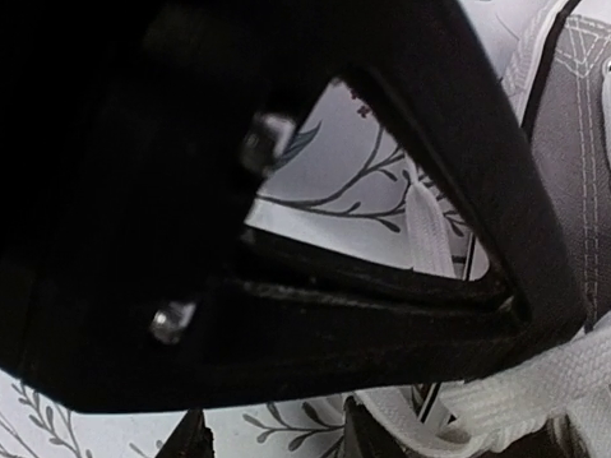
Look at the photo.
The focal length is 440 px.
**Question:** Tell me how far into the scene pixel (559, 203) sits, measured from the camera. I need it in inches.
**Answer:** 4.0 inches

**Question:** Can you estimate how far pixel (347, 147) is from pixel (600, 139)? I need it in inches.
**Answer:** 3.1 inches

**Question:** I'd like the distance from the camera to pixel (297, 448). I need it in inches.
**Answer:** 4.8 inches

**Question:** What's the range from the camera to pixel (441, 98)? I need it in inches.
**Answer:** 1.4 inches

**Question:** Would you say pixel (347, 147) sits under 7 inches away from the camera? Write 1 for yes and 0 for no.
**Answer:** 1

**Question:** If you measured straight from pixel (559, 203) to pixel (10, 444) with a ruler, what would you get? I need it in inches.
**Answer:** 7.9 inches

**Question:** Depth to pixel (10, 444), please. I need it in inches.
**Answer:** 4.9 inches

